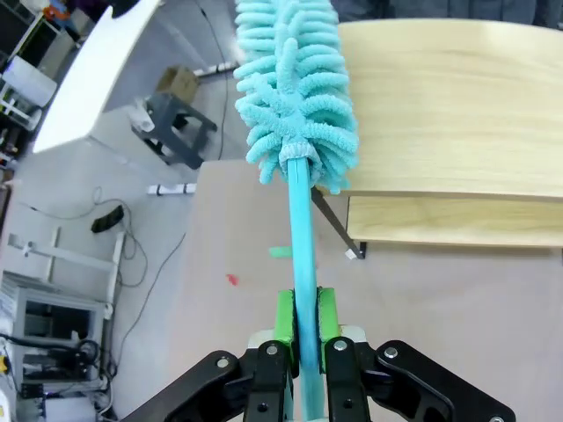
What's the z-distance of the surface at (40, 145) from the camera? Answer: 122.9 cm
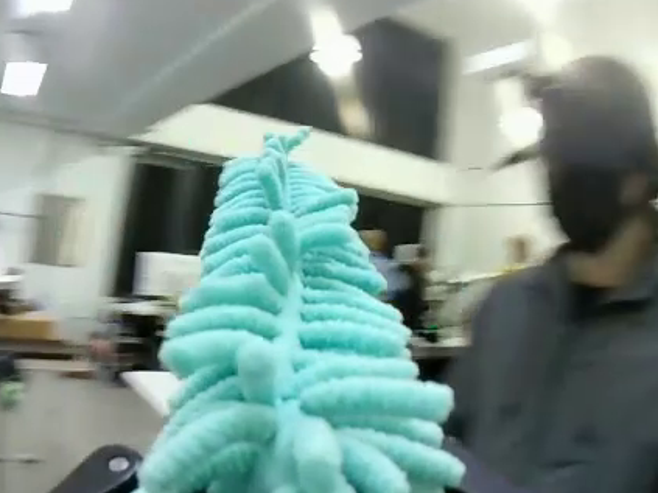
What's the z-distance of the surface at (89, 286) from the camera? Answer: 578.2 cm
